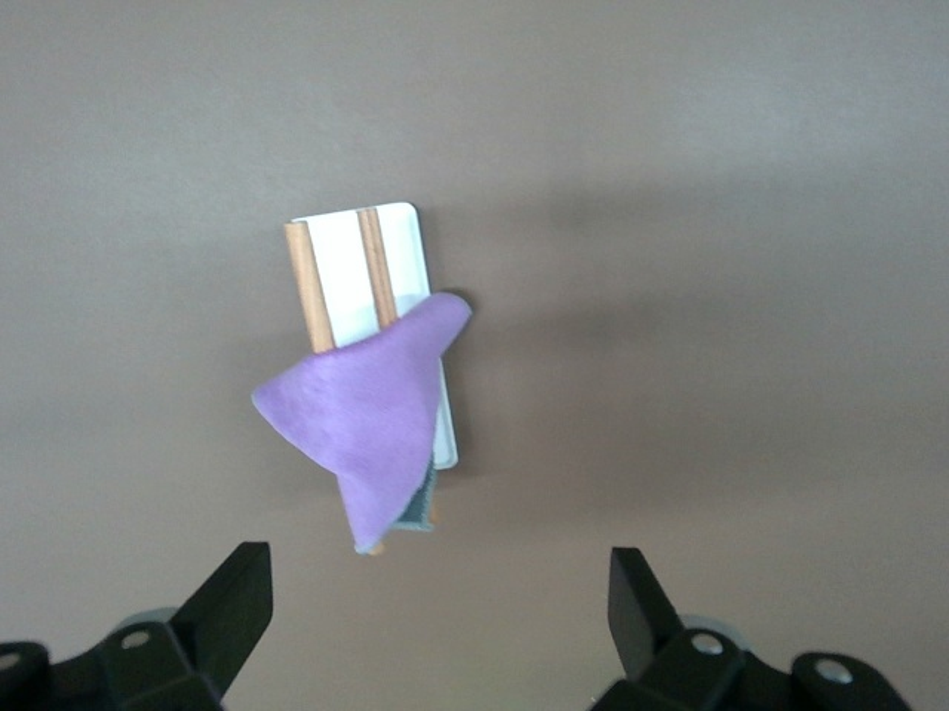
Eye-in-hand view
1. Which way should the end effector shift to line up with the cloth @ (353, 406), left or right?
left
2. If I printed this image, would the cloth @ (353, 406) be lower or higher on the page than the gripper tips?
higher
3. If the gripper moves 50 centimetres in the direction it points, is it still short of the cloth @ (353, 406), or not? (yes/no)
no
